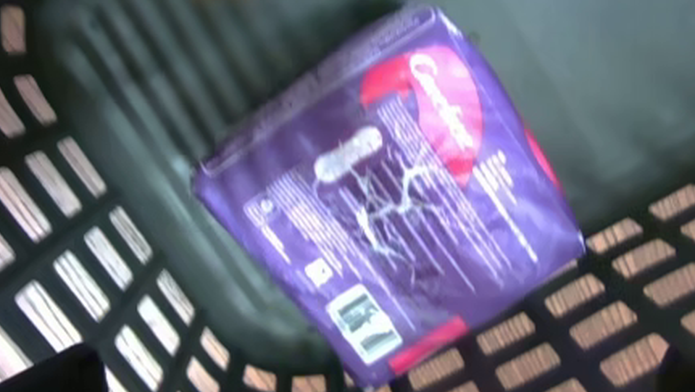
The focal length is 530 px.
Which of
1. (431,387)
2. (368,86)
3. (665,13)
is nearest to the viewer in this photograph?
(368,86)

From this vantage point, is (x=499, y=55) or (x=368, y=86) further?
(x=499, y=55)

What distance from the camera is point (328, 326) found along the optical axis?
0.722ft

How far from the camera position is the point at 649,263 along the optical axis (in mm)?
227

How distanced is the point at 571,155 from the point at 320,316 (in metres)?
0.154

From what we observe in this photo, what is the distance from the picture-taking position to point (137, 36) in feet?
0.772

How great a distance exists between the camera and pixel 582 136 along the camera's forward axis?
265mm

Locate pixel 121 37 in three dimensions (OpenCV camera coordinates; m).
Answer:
(-0.100, -0.070, 0.235)

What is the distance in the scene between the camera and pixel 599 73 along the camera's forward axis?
10.14 inches

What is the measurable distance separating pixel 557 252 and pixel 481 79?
8.0cm

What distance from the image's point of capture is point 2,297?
0.522 feet

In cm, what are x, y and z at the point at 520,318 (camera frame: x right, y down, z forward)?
(8.0, 5.6, 23.8)

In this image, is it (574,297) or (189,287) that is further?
(189,287)

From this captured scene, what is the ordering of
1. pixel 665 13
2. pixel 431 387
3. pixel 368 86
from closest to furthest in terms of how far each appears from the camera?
pixel 368 86
pixel 431 387
pixel 665 13

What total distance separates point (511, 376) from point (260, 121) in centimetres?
14.7

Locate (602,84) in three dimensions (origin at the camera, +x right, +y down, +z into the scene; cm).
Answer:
(13.0, -5.7, 25.9)

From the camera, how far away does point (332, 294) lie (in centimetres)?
21.5

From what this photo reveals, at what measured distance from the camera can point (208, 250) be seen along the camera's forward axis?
0.265m

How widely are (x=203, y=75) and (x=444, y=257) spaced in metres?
0.136

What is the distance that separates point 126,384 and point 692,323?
21.1cm

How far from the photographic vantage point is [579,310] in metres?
0.225

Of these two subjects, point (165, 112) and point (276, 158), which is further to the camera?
point (165, 112)

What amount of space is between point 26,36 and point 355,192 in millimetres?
147
